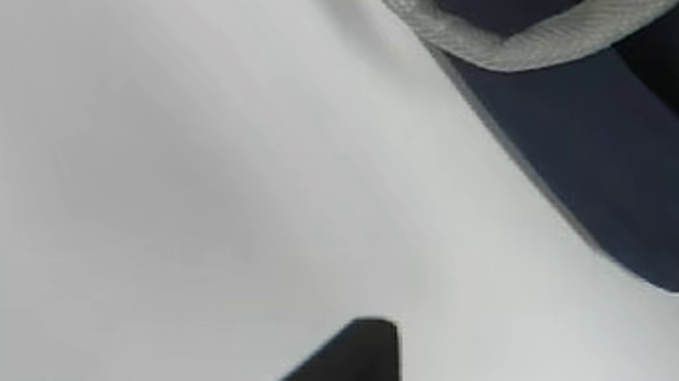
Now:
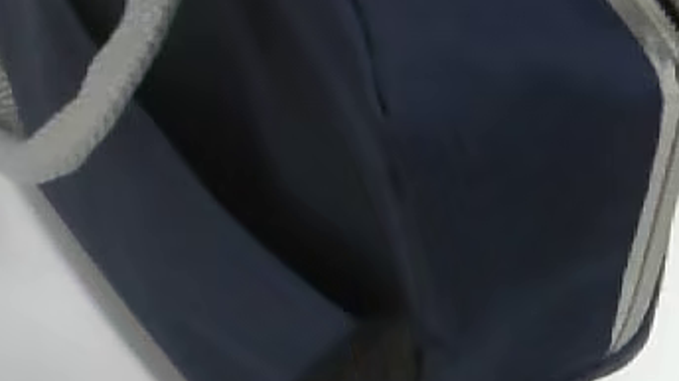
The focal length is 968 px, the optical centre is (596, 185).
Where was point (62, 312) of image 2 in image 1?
[403, 73]
